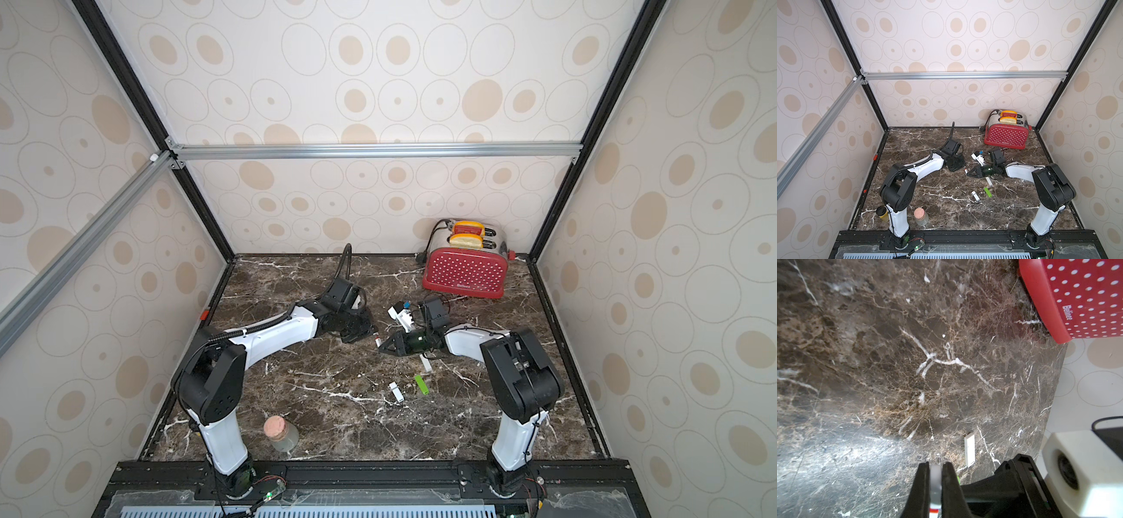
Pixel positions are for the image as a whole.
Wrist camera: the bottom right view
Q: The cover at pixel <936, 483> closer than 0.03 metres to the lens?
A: no
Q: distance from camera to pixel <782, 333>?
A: It's roughly 0.088 metres from the lens.
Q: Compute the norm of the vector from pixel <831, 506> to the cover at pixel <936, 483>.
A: Somewhere around 0.132 metres.
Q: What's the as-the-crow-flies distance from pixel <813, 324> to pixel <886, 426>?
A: Roughly 0.105 metres.
